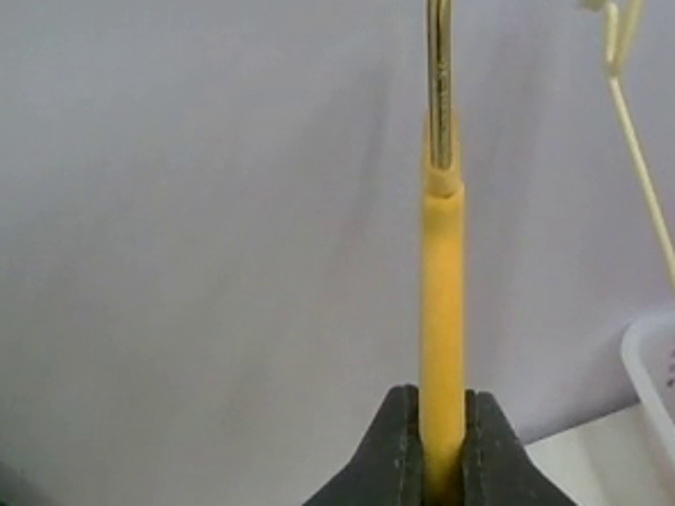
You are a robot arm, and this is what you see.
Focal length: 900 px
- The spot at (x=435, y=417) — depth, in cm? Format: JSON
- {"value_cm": 12.0}
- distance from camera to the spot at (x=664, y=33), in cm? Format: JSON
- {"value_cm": 43.1}
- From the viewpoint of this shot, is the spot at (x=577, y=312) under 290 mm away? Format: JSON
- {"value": false}
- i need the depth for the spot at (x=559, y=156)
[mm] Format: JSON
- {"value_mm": 467}
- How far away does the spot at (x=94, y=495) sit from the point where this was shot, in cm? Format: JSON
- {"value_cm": 53.2}
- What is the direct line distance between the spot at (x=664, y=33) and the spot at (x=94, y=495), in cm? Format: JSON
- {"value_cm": 40.5}
